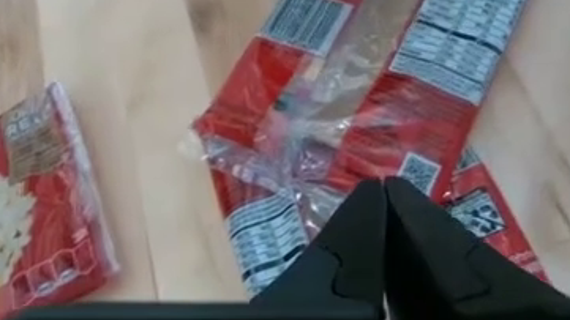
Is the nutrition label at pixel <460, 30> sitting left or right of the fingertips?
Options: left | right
right
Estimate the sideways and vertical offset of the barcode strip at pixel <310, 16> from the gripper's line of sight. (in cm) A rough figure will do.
2 centimeters to the left, 2 centimeters up.
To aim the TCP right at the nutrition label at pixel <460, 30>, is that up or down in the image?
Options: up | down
up
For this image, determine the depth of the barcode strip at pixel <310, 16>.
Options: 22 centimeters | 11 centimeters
22 centimeters
